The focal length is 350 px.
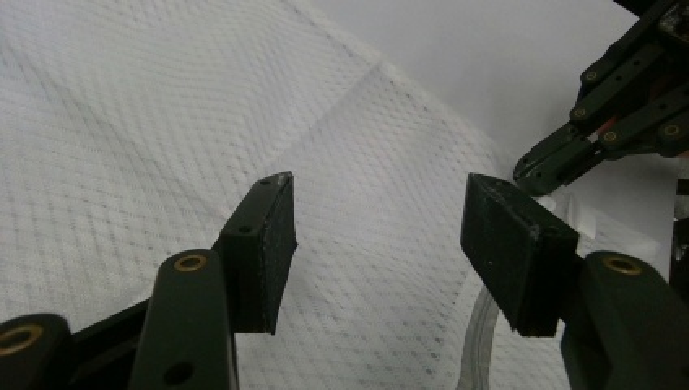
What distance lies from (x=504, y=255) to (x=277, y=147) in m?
0.129

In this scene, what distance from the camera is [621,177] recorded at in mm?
243

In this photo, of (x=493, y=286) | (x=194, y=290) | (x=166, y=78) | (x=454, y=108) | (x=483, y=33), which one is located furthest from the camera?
(x=483, y=33)

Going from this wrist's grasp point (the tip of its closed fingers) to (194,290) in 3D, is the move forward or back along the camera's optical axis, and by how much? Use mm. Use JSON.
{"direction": "back", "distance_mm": 48}

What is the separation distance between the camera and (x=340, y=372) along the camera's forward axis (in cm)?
14.4

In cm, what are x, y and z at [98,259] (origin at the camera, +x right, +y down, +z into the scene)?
(-9.8, 2.5, 13.9)

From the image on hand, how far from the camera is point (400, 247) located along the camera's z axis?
0.176m

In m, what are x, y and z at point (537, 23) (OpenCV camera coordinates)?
(0.163, -0.145, 0.296)

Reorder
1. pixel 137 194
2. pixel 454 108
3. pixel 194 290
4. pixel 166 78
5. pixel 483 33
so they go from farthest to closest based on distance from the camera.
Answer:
pixel 483 33 > pixel 454 108 > pixel 166 78 > pixel 137 194 > pixel 194 290

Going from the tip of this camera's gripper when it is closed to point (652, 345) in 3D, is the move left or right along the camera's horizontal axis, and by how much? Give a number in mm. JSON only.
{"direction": "right", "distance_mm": 35}

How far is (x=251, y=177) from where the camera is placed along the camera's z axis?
17.1 centimetres

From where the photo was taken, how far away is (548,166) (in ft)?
0.625

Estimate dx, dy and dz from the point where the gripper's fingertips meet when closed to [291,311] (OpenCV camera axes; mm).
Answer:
(-32, 47, 38)

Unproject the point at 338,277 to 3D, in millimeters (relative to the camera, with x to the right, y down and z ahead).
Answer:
(-3, 37, 161)

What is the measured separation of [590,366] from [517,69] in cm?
25.1

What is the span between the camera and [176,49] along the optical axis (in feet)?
0.631

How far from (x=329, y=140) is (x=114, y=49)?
0.121 metres

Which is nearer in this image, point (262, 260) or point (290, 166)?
point (262, 260)

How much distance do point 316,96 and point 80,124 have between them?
0.116 m

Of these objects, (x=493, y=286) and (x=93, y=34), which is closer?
(x=493, y=286)

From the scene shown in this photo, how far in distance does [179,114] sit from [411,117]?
0.427ft

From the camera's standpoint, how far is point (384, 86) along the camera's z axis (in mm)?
221

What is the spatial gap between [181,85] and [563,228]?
0.600 feet

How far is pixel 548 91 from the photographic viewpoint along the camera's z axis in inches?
10.30

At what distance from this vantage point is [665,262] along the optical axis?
0.222 metres

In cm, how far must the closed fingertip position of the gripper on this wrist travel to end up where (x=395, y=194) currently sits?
7.8

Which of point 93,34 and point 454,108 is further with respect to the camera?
point 454,108
